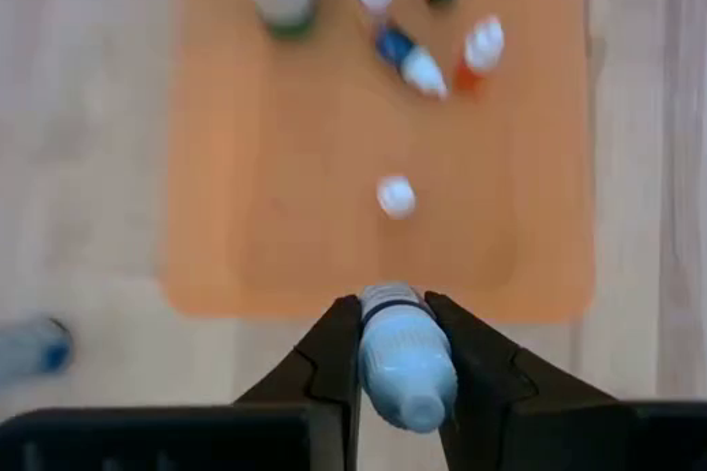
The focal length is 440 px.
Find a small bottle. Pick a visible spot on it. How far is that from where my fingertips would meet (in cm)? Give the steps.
Where the fingertips would meet: pixel (387, 307), depth ≈ 11.0 cm
Small bottle: pixel (483, 47), depth ≈ 22.4 cm
Ahead = object depth - fingertip depth = 22.4 - 11.0 = 11.4 cm
Right of the fingertips ≈ 6.0 cm
Down from the fingertips ≈ -11.2 cm
Total distance = sqrt(ahead^2 + right^2 + down^2) = sqrt(11.4^2 + 6.0^2 + (-11.2)^2) = 17.1 cm
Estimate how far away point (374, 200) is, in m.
0.253
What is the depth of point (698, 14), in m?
0.256
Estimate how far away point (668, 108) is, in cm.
25.2
